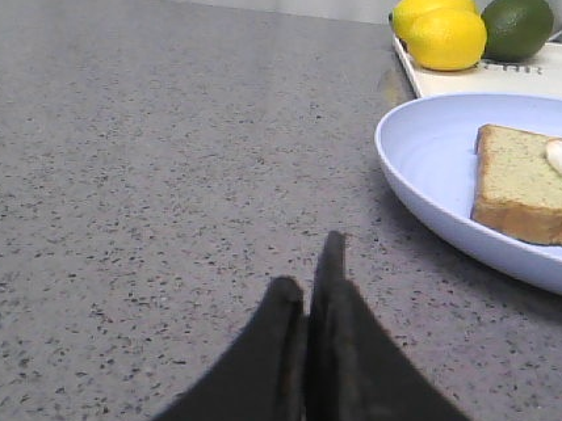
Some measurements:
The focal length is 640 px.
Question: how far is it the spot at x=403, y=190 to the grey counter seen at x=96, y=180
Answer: Somewhere around 15.7 cm.

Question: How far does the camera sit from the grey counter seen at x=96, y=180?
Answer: 33.6 cm from the camera.

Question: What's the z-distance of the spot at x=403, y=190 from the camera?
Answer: Its depth is about 28.9 cm.

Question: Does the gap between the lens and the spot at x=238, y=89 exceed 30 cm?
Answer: Yes

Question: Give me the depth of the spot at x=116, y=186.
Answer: About 33.2 cm from the camera.

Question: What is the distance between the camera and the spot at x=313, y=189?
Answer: It's 34.5 cm away.

